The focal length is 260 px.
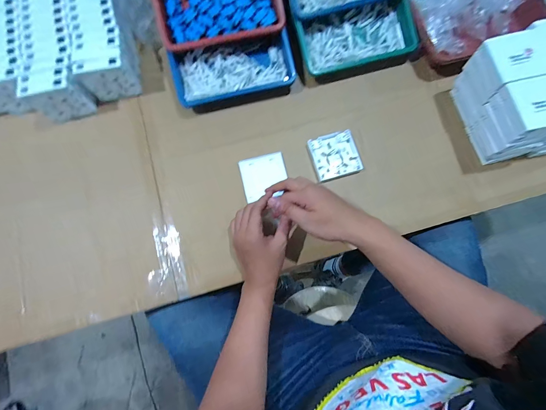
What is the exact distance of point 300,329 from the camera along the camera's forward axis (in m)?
0.456

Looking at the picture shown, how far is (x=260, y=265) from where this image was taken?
0.415m

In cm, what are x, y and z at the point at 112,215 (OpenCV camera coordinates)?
(-33.6, 2.2, 54.9)

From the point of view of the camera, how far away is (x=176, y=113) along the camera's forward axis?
1.813 ft

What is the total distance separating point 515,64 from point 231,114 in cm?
51.4

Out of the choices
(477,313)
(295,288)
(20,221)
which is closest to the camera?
(477,313)

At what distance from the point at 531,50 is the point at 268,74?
44.2cm

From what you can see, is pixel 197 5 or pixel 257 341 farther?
pixel 197 5

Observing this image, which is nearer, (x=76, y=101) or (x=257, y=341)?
(x=257, y=341)

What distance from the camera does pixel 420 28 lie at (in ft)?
1.767

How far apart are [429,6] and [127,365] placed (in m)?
1.541

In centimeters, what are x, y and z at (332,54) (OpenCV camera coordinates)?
(12.3, -31.0, 54.3)

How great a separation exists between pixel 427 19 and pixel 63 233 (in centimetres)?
86.3

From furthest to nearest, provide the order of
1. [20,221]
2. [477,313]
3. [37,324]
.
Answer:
[20,221], [37,324], [477,313]

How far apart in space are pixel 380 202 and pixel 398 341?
0.279m

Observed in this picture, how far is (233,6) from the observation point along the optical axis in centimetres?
50.8

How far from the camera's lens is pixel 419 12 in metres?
0.531

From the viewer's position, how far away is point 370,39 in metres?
0.554

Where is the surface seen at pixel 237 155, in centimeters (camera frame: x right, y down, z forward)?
(-8.6, -11.8, 62.6)

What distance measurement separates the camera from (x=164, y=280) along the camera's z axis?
0.485 meters

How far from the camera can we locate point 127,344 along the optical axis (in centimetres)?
111.8

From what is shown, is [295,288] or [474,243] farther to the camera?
[295,288]

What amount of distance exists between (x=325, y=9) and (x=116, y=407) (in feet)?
5.062
